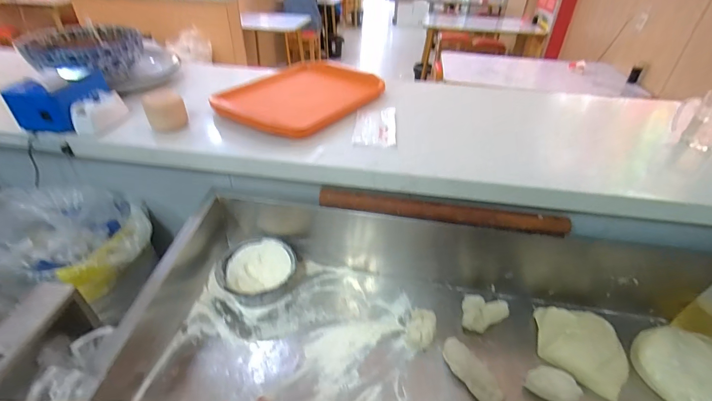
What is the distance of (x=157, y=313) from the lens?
65.1cm

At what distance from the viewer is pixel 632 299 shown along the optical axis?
0.77 meters

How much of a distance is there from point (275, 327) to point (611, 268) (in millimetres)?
721

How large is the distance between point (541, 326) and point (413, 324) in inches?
10.48

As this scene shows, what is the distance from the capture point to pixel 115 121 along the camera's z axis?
0.84 meters

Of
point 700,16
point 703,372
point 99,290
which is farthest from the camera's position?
point 700,16

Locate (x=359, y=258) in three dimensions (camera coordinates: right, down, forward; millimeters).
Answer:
(8, 143, 888)

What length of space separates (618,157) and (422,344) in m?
0.79

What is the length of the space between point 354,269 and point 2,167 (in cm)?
92.0

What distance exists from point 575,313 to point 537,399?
199mm

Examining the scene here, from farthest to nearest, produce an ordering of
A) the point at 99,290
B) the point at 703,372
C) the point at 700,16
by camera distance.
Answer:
the point at 700,16 → the point at 99,290 → the point at 703,372

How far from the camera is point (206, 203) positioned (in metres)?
0.80

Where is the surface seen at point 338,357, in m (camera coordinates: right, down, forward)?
(-0.033, 0.300, 0.690)

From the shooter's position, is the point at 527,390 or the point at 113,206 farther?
the point at 113,206

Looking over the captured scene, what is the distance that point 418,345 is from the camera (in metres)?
0.70

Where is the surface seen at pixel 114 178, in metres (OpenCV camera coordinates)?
(-0.620, -0.058, 0.927)

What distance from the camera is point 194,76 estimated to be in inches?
44.06

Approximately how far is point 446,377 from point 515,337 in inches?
8.22

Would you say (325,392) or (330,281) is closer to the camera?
(325,392)

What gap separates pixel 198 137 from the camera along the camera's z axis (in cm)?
83.2

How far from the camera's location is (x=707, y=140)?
0.79 metres

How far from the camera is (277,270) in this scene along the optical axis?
837 millimetres
